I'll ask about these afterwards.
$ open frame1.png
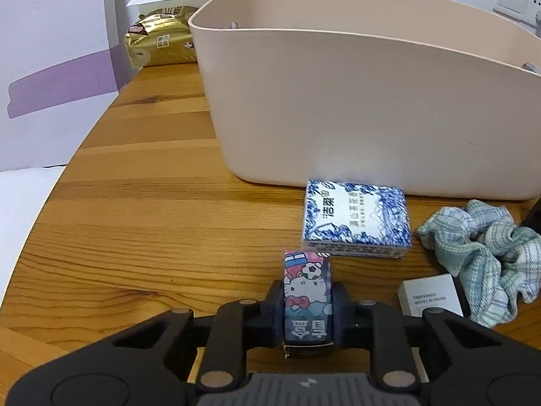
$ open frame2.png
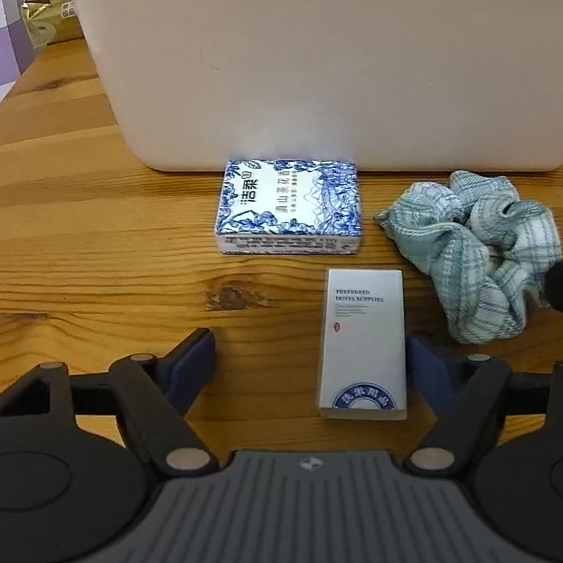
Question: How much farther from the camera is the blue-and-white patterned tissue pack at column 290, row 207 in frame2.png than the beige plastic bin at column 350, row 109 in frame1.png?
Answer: 2.5 centimeters

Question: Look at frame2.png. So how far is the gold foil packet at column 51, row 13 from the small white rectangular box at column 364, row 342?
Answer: 45.4 centimeters

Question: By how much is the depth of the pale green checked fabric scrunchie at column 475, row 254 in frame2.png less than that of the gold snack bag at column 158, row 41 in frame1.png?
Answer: 19.2 centimeters

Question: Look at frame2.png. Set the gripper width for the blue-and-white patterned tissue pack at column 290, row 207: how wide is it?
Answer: 6.3 centimeters

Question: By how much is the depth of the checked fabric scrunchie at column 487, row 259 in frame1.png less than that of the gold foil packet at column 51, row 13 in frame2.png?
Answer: 19.3 centimeters

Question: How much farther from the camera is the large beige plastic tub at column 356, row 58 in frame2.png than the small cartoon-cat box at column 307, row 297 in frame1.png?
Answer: 2.5 centimeters

